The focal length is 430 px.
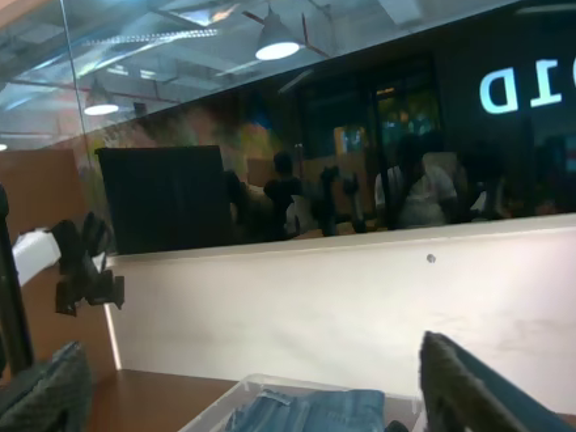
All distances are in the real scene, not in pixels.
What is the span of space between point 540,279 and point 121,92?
1.257 meters

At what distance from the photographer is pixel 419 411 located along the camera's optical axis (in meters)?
0.760

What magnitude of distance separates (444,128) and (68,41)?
1.260 meters

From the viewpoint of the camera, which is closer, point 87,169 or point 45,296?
point 45,296

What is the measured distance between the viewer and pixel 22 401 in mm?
64

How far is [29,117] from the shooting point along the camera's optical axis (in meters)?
1.556

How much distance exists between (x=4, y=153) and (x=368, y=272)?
1059mm

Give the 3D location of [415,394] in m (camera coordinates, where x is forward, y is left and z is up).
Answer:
(1.036, -0.293, -0.416)

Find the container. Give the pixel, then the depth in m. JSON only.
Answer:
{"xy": [216, 423], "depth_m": 0.824}

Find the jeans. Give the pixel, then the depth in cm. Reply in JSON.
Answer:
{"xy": [306, 411], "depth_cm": 79.6}

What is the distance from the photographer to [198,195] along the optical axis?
128.0 centimetres

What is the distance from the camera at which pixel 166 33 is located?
123.7cm

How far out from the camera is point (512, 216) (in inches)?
37.05

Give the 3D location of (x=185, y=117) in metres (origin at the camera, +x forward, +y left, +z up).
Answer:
(1.261, 0.315, 0.302)

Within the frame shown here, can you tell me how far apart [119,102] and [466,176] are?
1063 mm

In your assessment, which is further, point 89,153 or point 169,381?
point 89,153

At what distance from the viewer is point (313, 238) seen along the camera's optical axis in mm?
1105

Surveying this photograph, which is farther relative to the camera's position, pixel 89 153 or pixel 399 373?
pixel 89 153

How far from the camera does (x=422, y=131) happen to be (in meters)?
0.993
